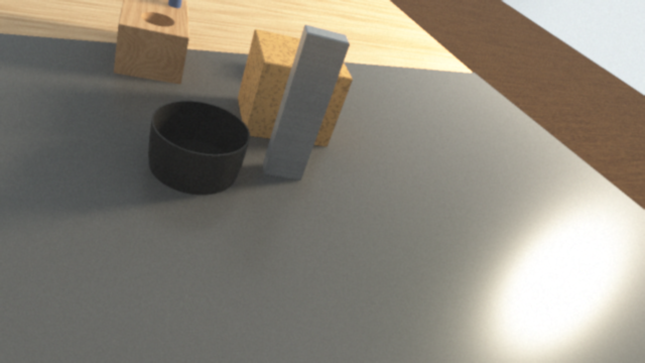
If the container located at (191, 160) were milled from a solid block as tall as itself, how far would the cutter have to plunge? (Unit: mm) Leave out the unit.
31

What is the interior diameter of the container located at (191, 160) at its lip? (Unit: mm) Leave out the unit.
61

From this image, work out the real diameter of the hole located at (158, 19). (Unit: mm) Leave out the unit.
26

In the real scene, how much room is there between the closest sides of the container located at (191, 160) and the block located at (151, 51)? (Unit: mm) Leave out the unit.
81

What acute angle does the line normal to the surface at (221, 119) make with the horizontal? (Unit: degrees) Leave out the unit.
1

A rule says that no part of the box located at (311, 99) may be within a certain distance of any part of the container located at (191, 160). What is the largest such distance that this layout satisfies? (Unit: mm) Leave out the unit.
17

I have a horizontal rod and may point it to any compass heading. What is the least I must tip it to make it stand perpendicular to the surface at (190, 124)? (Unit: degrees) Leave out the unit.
3

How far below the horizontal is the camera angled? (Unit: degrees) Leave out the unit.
34

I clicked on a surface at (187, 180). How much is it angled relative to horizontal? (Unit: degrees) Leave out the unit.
85

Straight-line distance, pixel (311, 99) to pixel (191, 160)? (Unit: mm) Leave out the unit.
86

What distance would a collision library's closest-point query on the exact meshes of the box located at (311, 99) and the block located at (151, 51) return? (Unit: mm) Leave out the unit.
114

